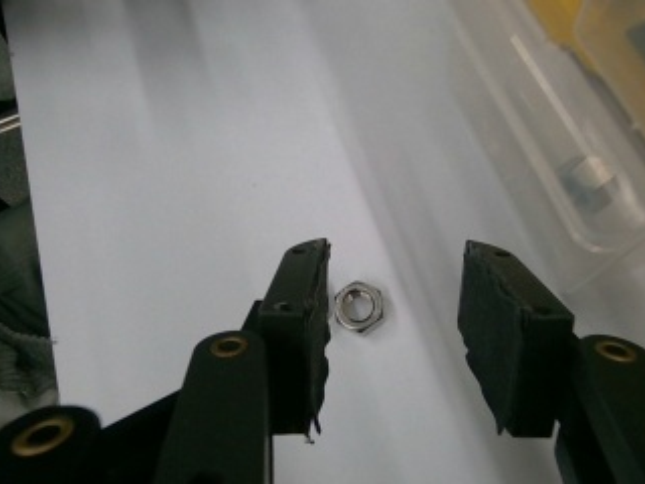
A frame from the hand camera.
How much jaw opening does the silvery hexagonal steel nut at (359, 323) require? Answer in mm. 22
